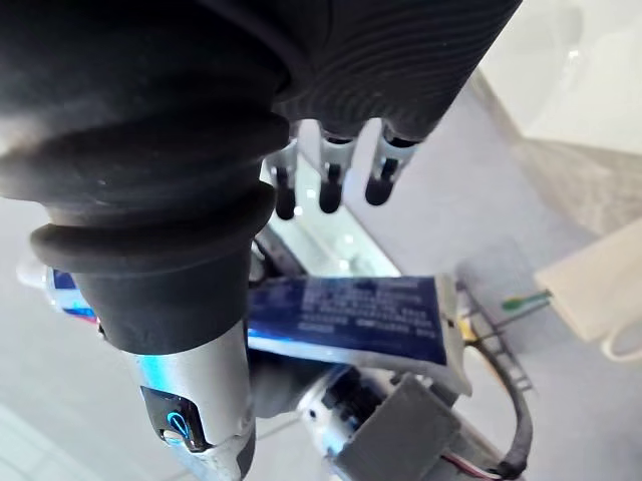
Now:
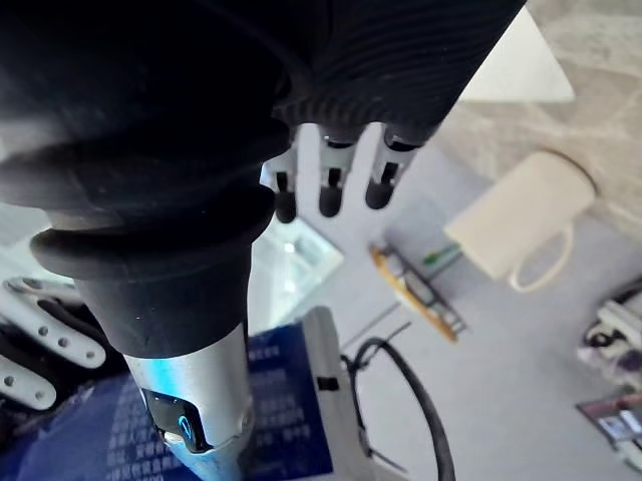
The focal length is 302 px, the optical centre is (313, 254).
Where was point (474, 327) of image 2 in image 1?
[542, 390]
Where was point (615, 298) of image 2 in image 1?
out of view
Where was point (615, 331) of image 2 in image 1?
out of view
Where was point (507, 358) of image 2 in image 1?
[576, 434]
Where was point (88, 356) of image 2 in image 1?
hidden
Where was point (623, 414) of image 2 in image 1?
out of view
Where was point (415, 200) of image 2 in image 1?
[498, 240]
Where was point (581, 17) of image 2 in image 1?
out of view
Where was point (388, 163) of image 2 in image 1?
on the gripper
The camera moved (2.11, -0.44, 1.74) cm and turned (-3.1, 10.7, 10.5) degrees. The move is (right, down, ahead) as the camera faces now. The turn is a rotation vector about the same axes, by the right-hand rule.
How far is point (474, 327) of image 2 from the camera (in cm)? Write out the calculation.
In image 1: (542, 390)
Lens distortion: small
Without the rotation = (542, 390) rotated by (3.1, -10.7, -10.5) degrees = (477, 324)
Disparity in x = 477 − 474 = 3 px, too small to triangulate
Estimated depth ≈ 88.0 cm
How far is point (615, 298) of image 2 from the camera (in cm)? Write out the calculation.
In image 1: out of view, so can't triangulate
Estimated depth ≈ 78.3 cm
